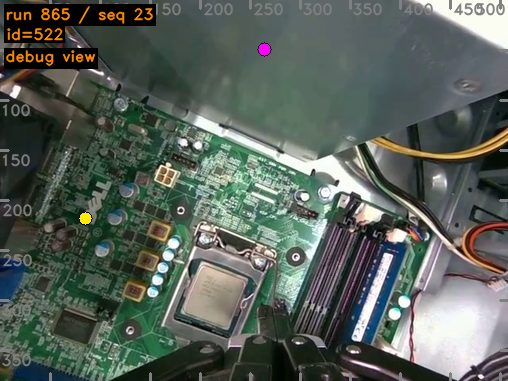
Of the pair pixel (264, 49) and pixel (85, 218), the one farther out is pixel (85, 218).
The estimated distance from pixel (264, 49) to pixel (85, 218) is 0.147 m.
